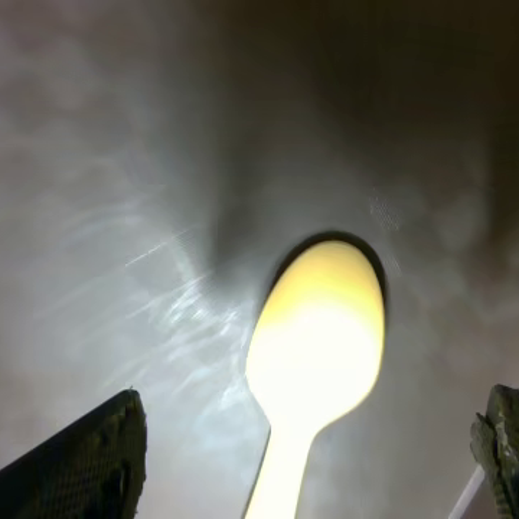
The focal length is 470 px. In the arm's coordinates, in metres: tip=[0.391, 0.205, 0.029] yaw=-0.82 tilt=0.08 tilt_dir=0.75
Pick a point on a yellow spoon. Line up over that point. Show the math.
Yellow spoon: at (317, 336)
Where the gripper would land: (305, 360)
Error right in the image ≈ 0.003 m
Error up in the image ≈ 0.006 m
Image right, in the arm's axes = (cos(yaw), sin(yaw)) = (cos(-0.82), sin(-0.82)) = (0.682, -0.731)
Image up, in the arm's axes = (-sin(yaw), cos(yaw)) = (0.731, 0.682)
Move = error right · image right + error up · image up = 0.003 · (0.682, -0.731) + 0.006 · (0.731, 0.682) = (0.006, 0.002) m
Target = tip + move = (0.391, 0.205) + (0.006, 0.002) = (0.397, 0.207) m
Distance to move = √(0.006² + 0.002²) = 0.006 m
Lined up already (within 0.02 m)? 0.006 < 0.02, so yes
